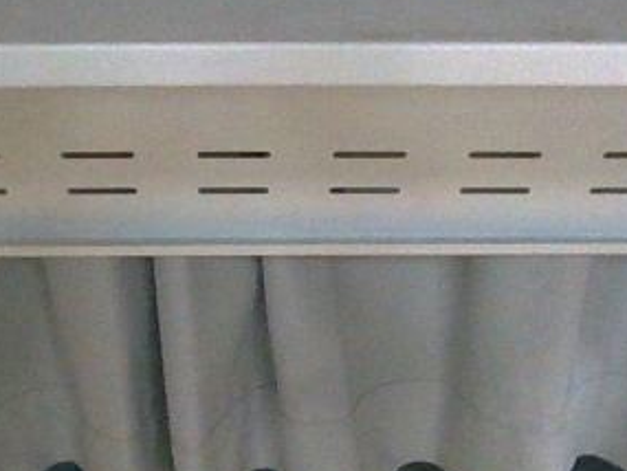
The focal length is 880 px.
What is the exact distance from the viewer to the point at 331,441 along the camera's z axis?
0.734m

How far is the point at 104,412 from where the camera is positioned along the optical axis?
69.8 cm

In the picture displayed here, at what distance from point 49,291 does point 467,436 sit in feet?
1.198

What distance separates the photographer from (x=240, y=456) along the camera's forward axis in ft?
2.491

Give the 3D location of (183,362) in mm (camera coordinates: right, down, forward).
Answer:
(-99, 96, 658)

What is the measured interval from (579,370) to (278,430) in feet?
0.880

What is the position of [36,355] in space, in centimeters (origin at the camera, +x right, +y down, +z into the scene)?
(-24.2, 10.5, 74.2)

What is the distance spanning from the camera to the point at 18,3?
0.435 metres

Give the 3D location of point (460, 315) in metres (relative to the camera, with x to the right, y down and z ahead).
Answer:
(0.124, 0.069, 0.770)

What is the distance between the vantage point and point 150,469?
0.715 m

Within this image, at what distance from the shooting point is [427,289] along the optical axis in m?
0.760

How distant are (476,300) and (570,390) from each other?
10.6 centimetres

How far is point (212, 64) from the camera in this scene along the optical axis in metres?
0.411

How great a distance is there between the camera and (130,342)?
0.683 m

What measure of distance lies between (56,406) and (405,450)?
1.013 ft

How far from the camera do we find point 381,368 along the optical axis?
78.2 cm
